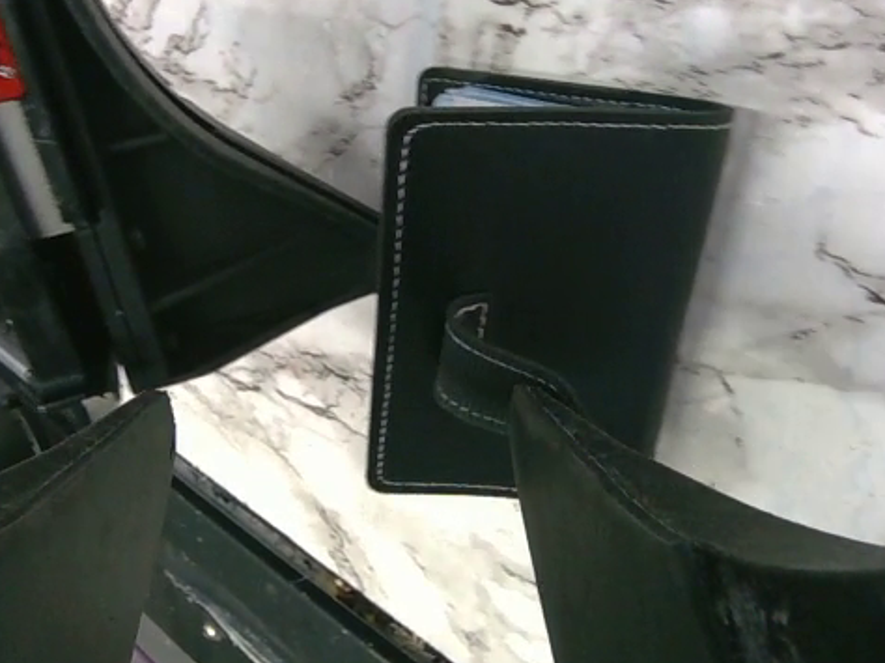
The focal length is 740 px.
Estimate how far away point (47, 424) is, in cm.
46.3
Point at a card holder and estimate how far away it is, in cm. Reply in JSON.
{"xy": [544, 219], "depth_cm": 15.0}
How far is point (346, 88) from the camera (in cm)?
22.5
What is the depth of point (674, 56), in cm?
16.0
